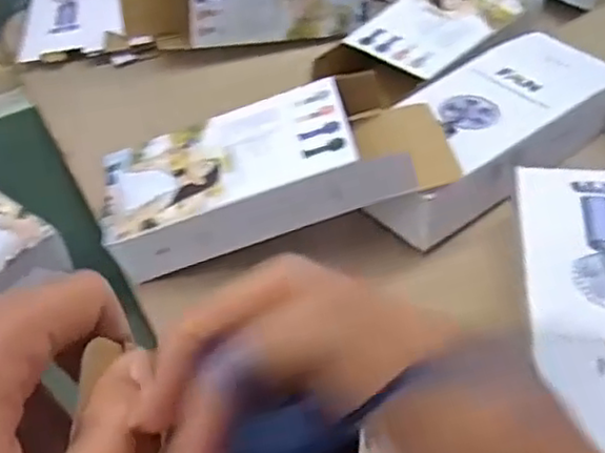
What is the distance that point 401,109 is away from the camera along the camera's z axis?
1.886 ft

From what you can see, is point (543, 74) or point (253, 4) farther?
point (253, 4)

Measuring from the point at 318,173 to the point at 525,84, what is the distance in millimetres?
228

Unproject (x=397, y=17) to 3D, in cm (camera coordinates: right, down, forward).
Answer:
(8.7, -20.0, 68.4)

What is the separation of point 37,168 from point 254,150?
0.951 feet

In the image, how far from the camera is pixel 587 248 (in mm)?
488

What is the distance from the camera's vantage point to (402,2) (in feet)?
2.289

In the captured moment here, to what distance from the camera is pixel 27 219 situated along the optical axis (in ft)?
1.743

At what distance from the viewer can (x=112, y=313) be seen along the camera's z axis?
182 mm

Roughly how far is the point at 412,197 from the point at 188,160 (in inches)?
6.58

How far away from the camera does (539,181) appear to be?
526 millimetres

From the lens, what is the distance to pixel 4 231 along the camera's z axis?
50.6 centimetres

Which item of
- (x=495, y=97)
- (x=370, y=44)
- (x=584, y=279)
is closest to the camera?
(x=584, y=279)

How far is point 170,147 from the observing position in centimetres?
53.7

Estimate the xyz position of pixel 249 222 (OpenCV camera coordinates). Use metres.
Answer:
(-0.039, -0.003, 0.505)

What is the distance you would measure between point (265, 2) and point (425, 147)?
0.843 feet

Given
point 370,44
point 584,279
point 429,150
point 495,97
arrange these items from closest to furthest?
point 584,279 → point 429,150 → point 495,97 → point 370,44

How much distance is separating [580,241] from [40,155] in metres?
0.493

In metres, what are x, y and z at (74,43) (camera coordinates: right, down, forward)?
(-0.247, -0.198, 0.731)

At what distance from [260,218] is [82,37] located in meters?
0.372

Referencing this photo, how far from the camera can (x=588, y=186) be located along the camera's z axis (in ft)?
1.713

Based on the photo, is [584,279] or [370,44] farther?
[370,44]
